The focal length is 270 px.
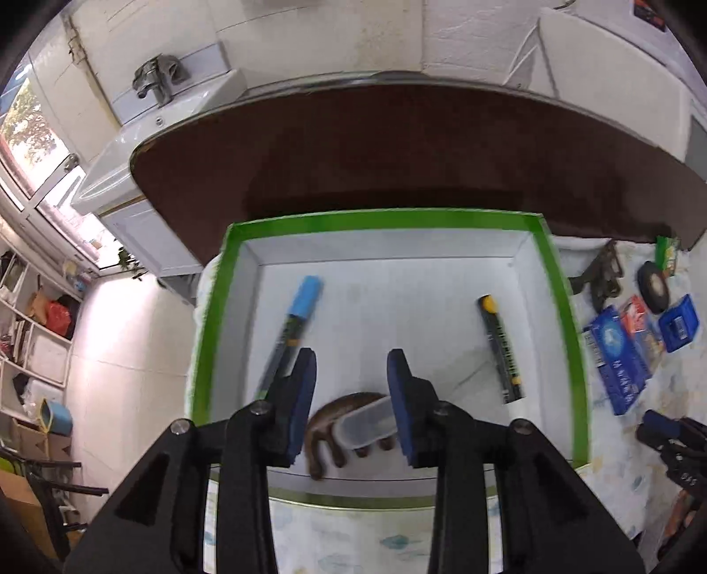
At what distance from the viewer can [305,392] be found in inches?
3.73

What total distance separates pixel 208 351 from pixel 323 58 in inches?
27.78

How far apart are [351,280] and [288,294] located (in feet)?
0.201

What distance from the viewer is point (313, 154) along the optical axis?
0.676 feet

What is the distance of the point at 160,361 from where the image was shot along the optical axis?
92.6cm

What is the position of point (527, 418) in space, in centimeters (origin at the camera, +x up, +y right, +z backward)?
(-11.1, 14.7, -17.5)

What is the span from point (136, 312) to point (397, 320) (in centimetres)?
142.4

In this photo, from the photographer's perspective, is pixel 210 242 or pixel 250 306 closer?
pixel 250 306

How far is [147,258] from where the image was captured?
1.919 feet

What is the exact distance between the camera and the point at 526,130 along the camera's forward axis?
16.5cm

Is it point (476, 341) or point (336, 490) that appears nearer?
point (336, 490)

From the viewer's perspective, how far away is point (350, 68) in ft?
1.737

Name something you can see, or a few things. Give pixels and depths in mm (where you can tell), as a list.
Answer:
- clear case (365, 422)
- blue marker (292, 327): 228 mm
- green box (376, 220): 221 mm
- brown clip (336, 411): 186 mm
- yellow marker (502, 349): 195 mm

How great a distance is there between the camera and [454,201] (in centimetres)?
24.0

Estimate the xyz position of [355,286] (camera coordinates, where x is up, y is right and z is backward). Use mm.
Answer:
(1, 1, -251)

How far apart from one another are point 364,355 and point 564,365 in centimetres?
17.0

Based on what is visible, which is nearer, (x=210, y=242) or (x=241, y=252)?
(x=241, y=252)

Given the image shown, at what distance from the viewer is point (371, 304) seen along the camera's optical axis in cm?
24.2
